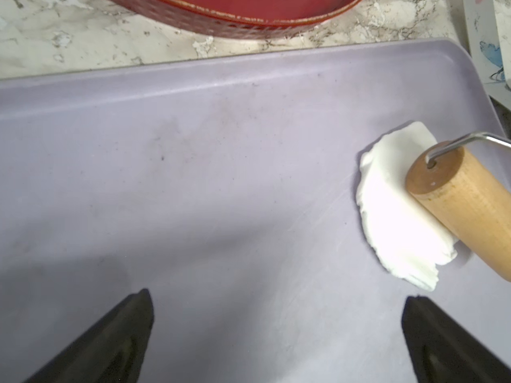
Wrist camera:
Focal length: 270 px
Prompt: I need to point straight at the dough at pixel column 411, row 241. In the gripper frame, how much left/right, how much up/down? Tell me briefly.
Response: The gripper should go 0.089 m right and 0.041 m down.

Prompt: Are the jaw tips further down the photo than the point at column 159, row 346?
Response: No.

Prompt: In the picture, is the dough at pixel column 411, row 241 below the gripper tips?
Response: No.

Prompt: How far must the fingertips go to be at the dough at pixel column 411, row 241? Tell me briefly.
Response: The gap is 0.122 m.

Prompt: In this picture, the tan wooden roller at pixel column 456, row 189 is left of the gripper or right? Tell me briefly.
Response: Looks like right.

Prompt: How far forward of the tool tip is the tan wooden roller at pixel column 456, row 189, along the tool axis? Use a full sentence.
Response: The tan wooden roller at pixel column 456, row 189 is 0.066 m ahead.

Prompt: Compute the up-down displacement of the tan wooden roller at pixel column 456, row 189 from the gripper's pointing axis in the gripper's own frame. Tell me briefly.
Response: Move 0.003 m up.

